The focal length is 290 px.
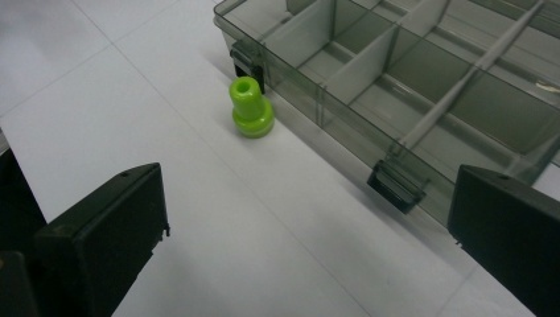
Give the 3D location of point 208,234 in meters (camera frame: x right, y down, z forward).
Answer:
(-0.041, 0.044, 0.166)

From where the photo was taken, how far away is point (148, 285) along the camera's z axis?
0.517 feet

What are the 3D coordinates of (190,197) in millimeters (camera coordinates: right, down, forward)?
(-55, 24, 178)

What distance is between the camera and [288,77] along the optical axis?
165 mm

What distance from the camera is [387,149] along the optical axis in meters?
0.134

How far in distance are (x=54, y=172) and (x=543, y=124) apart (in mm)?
292

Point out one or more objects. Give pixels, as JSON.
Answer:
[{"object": "clear grey compartment box", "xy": [408, 85]}]

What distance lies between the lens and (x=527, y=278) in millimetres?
67

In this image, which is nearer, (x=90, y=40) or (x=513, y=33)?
(x=513, y=33)

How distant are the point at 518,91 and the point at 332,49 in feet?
0.390

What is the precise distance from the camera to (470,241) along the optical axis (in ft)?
0.273

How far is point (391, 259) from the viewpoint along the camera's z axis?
14.9cm

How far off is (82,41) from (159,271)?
0.221 meters

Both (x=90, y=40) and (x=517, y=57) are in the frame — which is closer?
(x=517, y=57)

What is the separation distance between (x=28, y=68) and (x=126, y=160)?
0.487ft

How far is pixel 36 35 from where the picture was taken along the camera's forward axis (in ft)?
0.873

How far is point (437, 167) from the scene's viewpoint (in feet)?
0.544

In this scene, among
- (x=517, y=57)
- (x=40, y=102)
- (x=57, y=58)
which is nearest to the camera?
(x=517, y=57)
